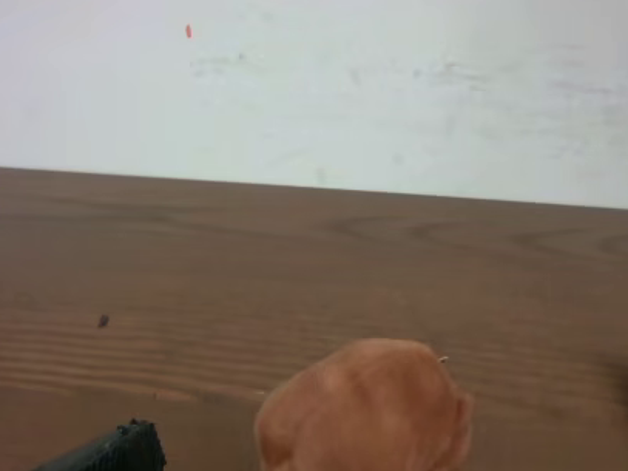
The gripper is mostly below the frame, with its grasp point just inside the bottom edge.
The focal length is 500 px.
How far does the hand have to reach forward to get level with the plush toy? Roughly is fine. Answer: I'd say 9 cm.
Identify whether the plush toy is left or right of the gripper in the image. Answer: I'm going with left.
